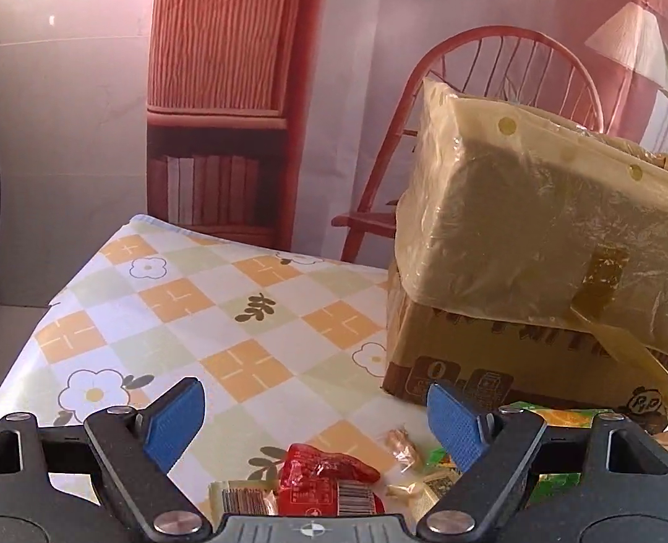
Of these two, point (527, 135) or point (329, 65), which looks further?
point (329, 65)

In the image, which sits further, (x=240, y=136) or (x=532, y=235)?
(x=240, y=136)

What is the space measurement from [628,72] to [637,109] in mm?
79

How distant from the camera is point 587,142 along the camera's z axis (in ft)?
0.767

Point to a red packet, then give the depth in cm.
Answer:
(326,481), 26.7 cm

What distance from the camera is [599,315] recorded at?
28.4 cm

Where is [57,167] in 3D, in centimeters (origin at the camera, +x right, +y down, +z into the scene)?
(-59.1, -22.5, 84.9)

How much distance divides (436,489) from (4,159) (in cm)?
102.4

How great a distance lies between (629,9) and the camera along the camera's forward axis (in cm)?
56.1

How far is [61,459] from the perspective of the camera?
82mm

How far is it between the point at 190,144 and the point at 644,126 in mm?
796

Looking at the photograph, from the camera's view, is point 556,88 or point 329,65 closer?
point 329,65

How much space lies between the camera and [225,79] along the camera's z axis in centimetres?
52.9

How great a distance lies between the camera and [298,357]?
1.246ft

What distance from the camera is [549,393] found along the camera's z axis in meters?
0.329

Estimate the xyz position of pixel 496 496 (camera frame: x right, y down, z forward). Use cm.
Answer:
(2.7, 3.7, 6.6)

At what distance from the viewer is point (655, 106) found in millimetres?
679

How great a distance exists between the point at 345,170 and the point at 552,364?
0.420 meters
